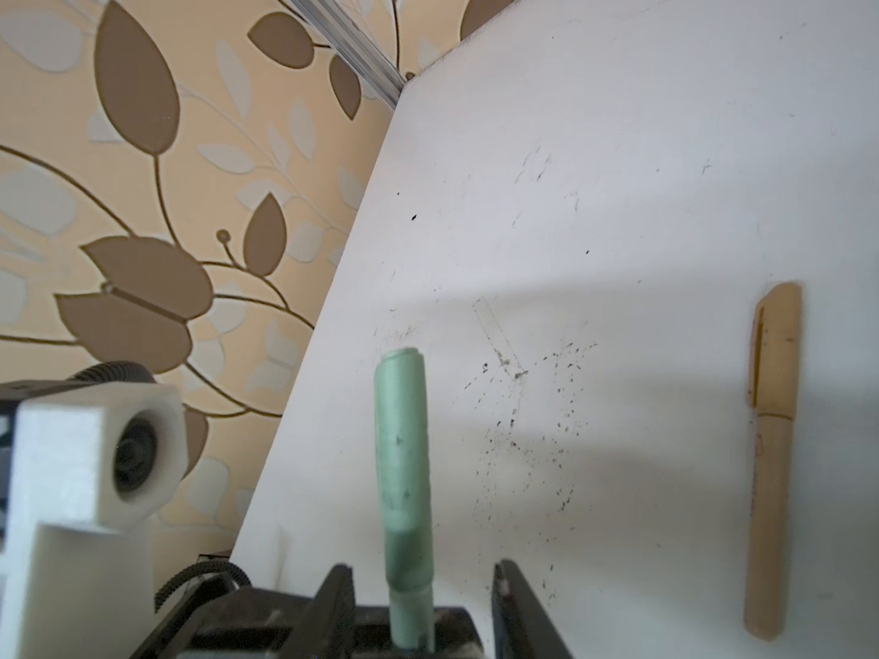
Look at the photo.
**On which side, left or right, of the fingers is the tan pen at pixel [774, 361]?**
From what I can see, right.

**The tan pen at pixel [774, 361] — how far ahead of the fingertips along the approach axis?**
Around 0.097 m forward.

